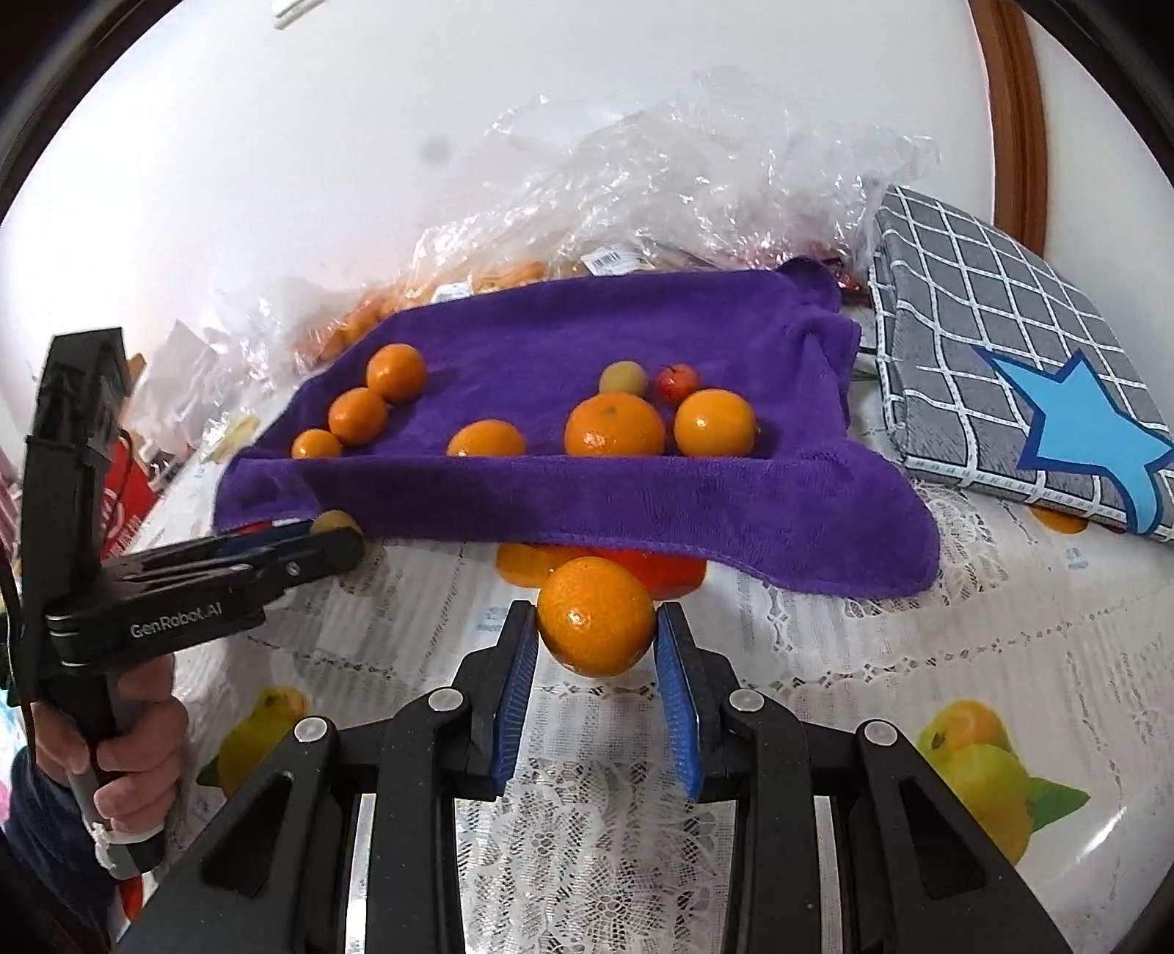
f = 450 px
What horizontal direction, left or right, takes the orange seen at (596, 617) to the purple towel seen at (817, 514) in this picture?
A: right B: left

A

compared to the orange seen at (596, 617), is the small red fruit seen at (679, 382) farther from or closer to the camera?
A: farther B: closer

A

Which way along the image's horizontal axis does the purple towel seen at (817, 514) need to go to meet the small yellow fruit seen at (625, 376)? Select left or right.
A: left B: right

A

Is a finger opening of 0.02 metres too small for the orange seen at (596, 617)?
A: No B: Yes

B

